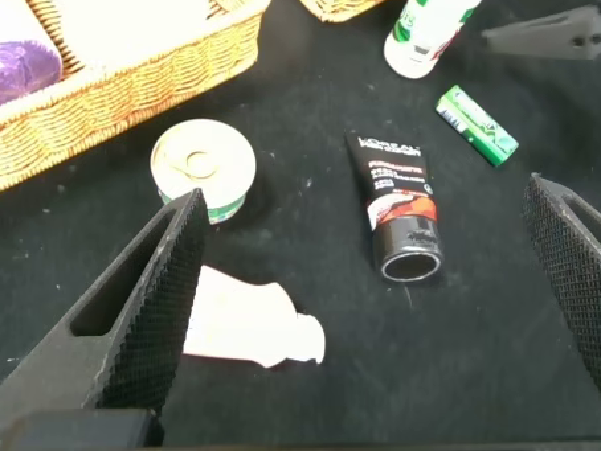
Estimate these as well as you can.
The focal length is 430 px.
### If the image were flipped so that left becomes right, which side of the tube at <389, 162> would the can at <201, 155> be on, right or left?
right

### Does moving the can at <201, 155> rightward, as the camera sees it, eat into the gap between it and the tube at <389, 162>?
yes

